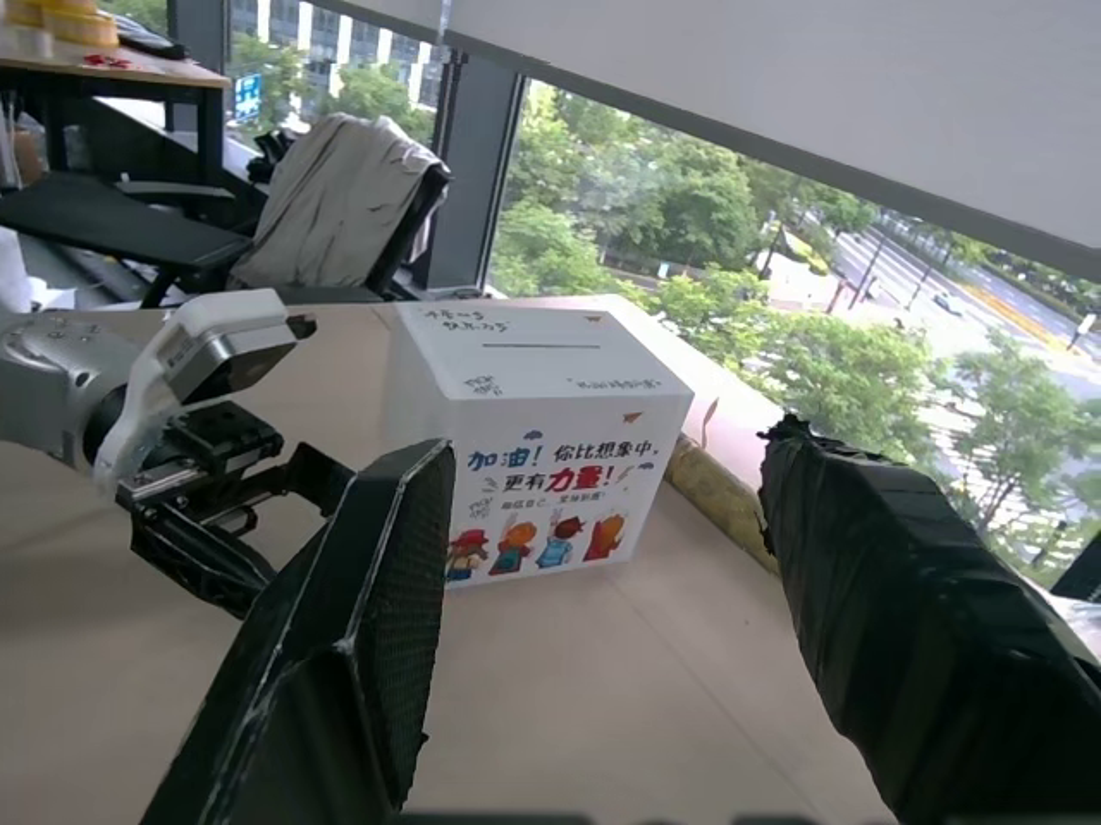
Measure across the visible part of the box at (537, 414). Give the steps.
Real span: about 20.7 cm
Opposite edges: (537, 308), (537, 574)
Apparent span = 574 - 308 = 266 px
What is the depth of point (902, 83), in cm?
68.4
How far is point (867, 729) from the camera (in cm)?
7.4
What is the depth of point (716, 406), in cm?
73.6
